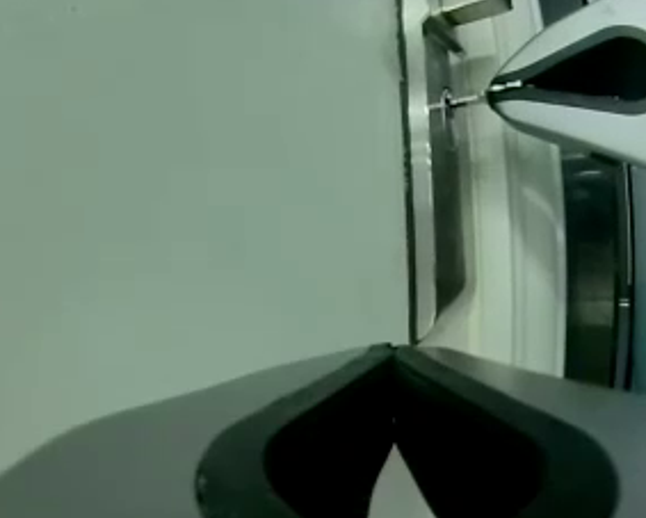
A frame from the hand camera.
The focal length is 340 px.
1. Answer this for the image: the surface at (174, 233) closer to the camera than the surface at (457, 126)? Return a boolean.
True
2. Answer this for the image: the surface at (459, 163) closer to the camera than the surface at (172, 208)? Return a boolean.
False
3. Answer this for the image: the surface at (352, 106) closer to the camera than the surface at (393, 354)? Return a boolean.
False
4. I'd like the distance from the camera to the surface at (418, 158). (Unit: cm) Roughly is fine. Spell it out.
Seventeen centimetres.
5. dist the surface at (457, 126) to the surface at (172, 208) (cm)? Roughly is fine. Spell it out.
Seventeen centimetres.
